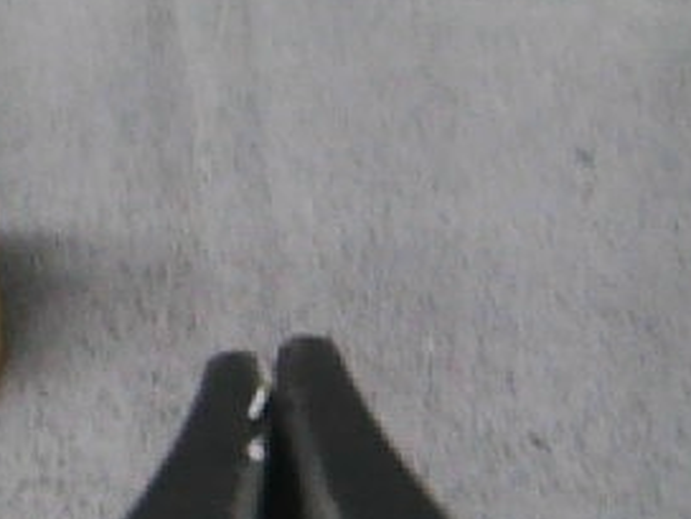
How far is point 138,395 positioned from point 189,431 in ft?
1.027

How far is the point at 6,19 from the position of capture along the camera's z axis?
0.633 metres

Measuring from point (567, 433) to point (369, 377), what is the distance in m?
0.064

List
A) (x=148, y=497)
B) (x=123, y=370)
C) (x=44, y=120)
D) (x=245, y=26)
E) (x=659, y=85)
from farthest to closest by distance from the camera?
(x=245, y=26), (x=659, y=85), (x=44, y=120), (x=123, y=370), (x=148, y=497)

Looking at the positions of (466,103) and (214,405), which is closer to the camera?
(214,405)

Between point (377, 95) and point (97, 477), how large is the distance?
0.849 feet

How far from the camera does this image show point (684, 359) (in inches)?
16.86

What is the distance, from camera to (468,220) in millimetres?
492

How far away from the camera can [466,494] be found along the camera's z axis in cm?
37.5

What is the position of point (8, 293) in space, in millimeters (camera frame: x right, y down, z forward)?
(-120, 12, 445)

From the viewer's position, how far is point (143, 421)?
1.296ft

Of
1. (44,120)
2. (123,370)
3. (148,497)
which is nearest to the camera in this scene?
(148,497)

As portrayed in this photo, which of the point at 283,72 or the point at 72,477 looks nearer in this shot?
the point at 72,477

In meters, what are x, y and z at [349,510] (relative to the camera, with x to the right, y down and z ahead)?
(0.000, 0.016, 0.086)

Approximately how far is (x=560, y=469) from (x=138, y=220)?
0.191 meters

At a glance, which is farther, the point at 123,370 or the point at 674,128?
the point at 674,128

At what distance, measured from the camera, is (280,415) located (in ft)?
0.325

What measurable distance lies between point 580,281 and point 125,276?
0.539 feet

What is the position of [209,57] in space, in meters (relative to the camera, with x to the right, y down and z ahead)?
(-0.066, -0.098, 0.604)

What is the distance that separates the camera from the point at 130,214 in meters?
0.489

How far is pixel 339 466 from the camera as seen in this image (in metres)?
0.091

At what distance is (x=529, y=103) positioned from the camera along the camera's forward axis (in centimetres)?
57.4
